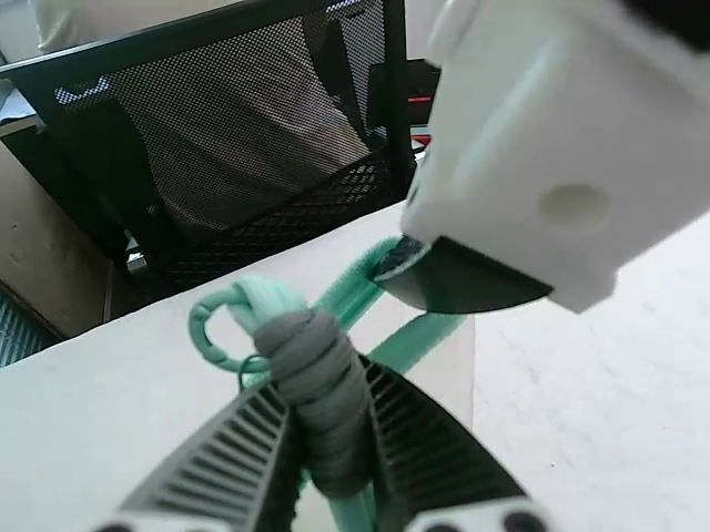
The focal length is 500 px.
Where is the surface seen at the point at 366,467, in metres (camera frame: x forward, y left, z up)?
(0.105, -0.005, -0.043)

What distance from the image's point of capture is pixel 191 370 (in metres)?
0.350

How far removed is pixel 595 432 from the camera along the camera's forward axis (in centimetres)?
27.8

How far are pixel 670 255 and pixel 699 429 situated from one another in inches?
4.92

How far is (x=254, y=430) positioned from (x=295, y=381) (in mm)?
12

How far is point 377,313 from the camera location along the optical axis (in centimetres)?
36.6

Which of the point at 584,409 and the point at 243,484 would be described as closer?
the point at 243,484

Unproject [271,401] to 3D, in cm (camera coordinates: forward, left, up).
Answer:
(10.5, 1.5, -3.0)

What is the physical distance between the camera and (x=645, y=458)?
0.871ft

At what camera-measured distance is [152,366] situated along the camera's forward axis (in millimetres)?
357

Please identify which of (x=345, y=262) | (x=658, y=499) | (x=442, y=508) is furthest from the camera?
(x=345, y=262)

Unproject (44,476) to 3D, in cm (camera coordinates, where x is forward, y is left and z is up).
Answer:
(31.6, 18.7, -13.5)

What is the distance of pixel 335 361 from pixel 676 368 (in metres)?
0.274

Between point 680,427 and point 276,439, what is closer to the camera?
point 276,439

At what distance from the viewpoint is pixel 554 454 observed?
10.79 inches

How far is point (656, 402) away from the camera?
11.14 inches

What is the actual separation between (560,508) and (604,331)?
112 millimetres

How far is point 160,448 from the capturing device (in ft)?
1.033

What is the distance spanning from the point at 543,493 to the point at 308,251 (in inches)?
9.74

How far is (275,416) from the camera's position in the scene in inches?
3.98

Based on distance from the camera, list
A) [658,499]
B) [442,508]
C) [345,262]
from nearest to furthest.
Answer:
[442,508] → [658,499] → [345,262]

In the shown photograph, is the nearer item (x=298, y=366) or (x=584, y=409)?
(x=298, y=366)

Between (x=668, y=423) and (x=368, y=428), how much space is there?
0.247 metres
